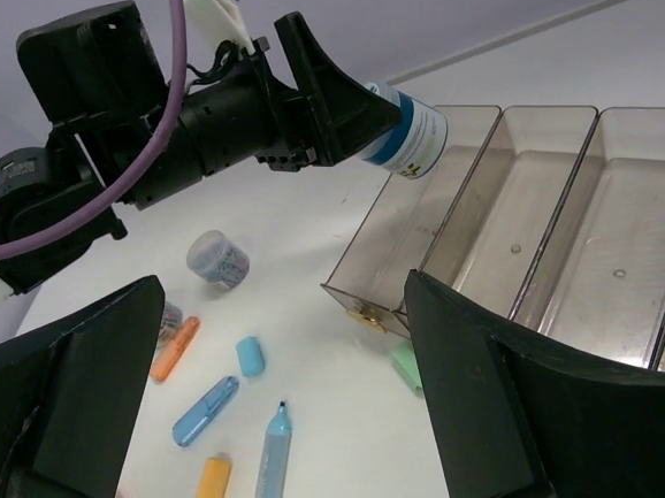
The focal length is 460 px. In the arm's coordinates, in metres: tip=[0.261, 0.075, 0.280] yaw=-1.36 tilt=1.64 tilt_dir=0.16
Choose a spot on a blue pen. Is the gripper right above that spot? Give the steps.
Blue pen: at (208, 406)
Spot straight below the gripper: (496, 481)
Gap right in the image ≈ -0.256 m
Gap up in the image ≈ 0.106 m
Image right, in the arm's axes = (cos(yaw), sin(yaw)) = (cos(-1.36), sin(-1.36)) = (0.209, -0.978)
Image up, in the arm's axes = (-sin(yaw), cos(yaw)) = (0.978, 0.209)
Move = gap right × image right + gap up × image up = -0.256 × (0.209, -0.978) + 0.106 × (0.978, 0.209) = (0.050, 0.273) m
Target = tip + move = (0.261, 0.075) + (0.050, 0.273) = (0.311, 0.348) m
Distance to move = √(0.050² + 0.273²) = 0.278 m
Lined up (within 0.02 m)? 0.278 ≥ 0.02, so no
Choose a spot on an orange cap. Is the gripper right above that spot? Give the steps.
Orange cap: at (167, 359)
Spot straight below the gripper: (496, 481)
Gap right in the image ≈ -0.330 m
Gap up in the image ≈ 0.179 m
Image right, in the arm's axes = (cos(yaw), sin(yaw)) = (cos(-1.36), sin(-1.36)) = (0.209, -0.978)
Image up, in the arm's axes = (-sin(yaw), cos(yaw)) = (0.978, 0.209)
Move = gap right × image right + gap up × image up = -0.330 × (0.209, -0.978) + 0.179 × (0.978, 0.209) = (0.106, 0.360) m
Target = tip + move = (0.261, 0.075) + (0.106, 0.360) = (0.367, 0.435) m
Distance to move = √(0.106² + 0.360²) = 0.375 m
Lined up (within 0.02 m)? 0.375 ≥ 0.02, so no
